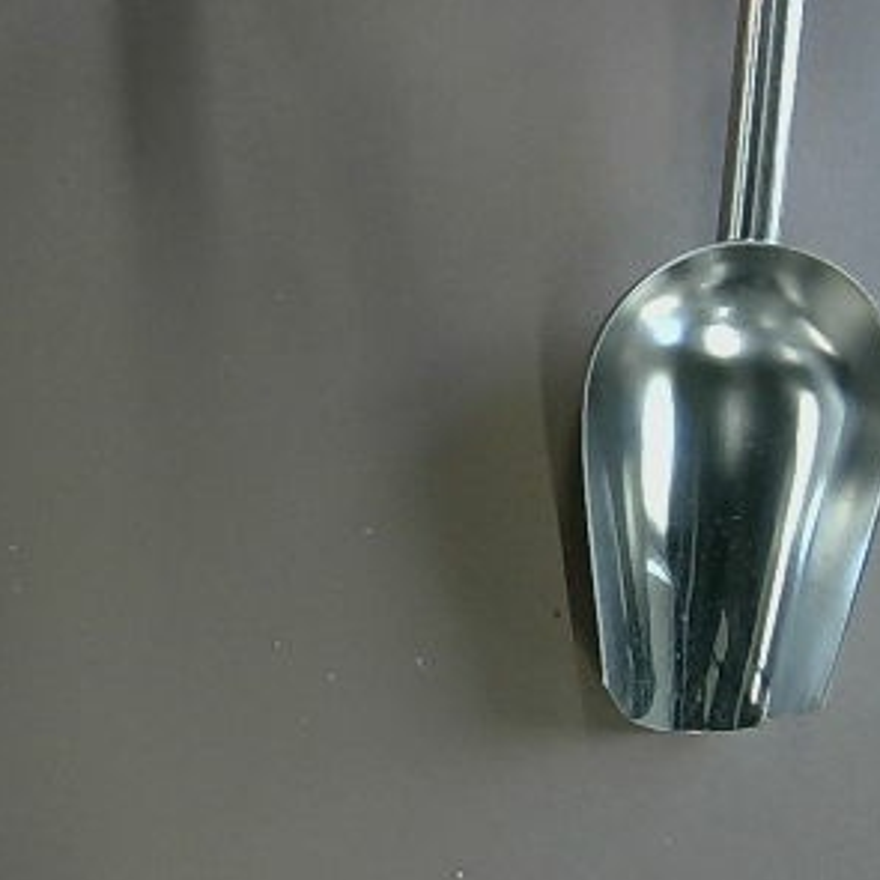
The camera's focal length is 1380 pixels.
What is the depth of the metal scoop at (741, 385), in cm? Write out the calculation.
Physical size ≈ 20.9 cm
Endpoints: (741, 22), (741, 726)
Apparent size = 726 − 22 = 704 px
Depth = focal length × physical size / apparent size = 1380 × 20.9 / 704 = 41.0 cm
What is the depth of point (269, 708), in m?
0.41
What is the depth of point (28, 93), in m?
0.43
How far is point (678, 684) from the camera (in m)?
0.42
